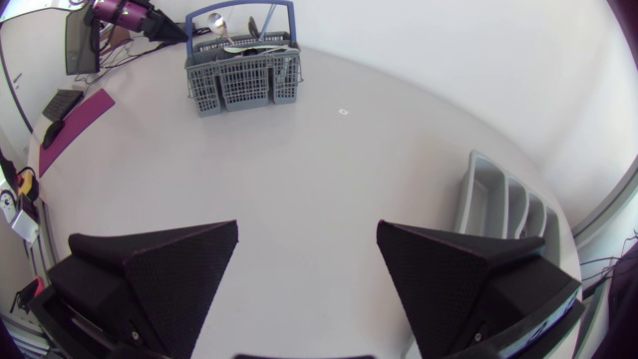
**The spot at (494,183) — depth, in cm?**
31.5 centimetres.

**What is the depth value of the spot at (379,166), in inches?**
14.5 inches.

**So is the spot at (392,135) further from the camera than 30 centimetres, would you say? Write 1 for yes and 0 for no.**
1

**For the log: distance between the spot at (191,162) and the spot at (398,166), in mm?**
353 millimetres.

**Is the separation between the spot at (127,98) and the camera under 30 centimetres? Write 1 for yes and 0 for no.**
0

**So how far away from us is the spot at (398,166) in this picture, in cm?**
37.1 centimetres.

